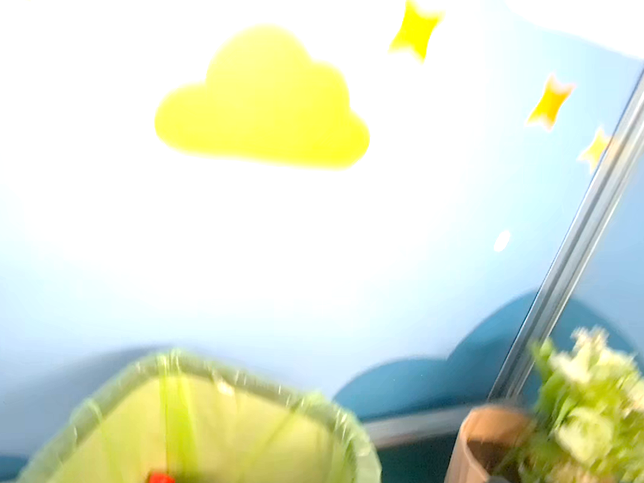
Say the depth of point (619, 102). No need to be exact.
634 mm
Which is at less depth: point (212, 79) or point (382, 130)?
point (212, 79)
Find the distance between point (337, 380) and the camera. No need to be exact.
642 mm
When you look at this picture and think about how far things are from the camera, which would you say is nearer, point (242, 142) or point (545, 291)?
point (242, 142)
